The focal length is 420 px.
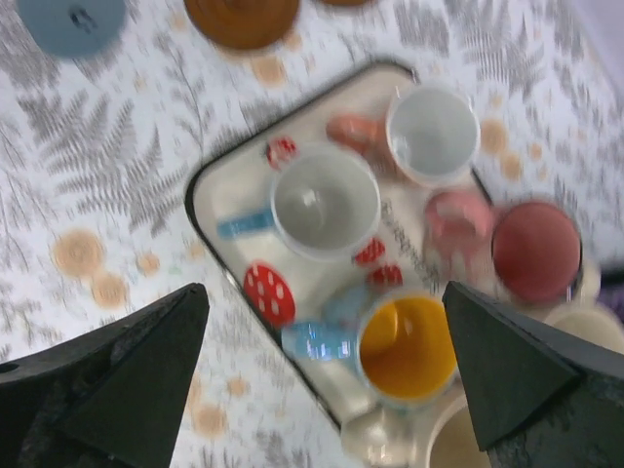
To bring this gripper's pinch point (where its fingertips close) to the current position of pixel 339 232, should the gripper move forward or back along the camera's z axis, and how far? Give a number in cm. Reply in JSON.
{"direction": "forward", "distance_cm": 18.6}

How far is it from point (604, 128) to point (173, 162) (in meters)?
0.493

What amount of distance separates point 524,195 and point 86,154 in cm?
44.3

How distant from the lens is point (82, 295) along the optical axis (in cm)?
36.6

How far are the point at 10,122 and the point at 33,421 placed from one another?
1.251ft

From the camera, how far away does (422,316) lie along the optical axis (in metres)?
0.350

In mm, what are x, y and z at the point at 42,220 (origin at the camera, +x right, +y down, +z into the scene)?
(-227, -11, 362)

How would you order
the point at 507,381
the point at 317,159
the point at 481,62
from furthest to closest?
the point at 481,62 → the point at 317,159 → the point at 507,381

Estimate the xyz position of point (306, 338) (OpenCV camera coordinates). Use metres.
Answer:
(-0.004, 0.077, 0.309)

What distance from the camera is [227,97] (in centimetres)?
39.8

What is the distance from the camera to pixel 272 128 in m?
0.404

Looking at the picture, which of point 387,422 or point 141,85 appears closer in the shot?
point 387,422

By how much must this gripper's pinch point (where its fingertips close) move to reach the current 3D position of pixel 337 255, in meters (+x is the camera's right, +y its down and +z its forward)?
(0.014, -0.004, 0.155)

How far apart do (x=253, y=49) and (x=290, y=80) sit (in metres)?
0.043

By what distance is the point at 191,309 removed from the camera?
134 mm

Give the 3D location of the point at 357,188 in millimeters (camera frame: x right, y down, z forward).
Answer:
(35, -35, 326)

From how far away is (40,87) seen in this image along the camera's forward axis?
1.196ft

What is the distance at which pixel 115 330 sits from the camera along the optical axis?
0.327 ft

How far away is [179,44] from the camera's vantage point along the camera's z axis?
15.35 inches

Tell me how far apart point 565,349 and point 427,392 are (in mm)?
248

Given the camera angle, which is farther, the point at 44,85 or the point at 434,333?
the point at 44,85

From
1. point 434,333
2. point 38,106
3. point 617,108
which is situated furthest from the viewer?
point 617,108

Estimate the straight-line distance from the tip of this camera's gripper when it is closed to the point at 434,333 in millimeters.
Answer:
224

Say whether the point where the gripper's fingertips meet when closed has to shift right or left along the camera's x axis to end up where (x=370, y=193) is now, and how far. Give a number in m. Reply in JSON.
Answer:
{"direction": "right", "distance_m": 0.040}

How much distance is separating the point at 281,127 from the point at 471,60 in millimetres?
227

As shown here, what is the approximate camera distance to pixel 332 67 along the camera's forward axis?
1.379ft

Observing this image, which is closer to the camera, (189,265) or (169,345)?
(169,345)
